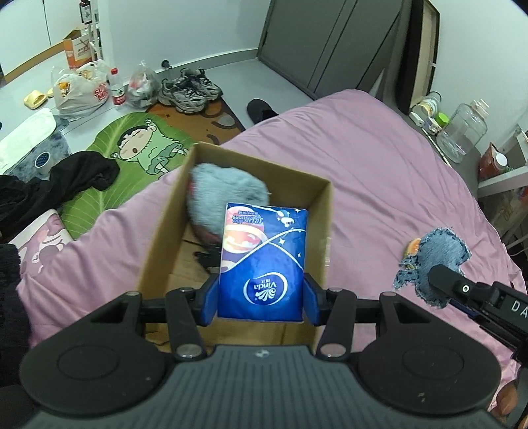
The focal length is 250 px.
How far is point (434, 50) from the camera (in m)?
0.593
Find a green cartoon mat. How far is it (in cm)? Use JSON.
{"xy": [132, 155], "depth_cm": 81.4}
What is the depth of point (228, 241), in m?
0.135
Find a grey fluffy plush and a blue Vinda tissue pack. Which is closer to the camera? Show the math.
Grey fluffy plush: at (224, 195), depth ~ 22.4 cm
Blue Vinda tissue pack: at (264, 261), depth ~ 13.4 cm
Comparison: 13.4 < 22.4
Closer: blue Vinda tissue pack
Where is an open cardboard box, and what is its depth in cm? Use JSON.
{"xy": [158, 238], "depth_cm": 19.4}
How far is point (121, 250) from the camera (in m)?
0.253
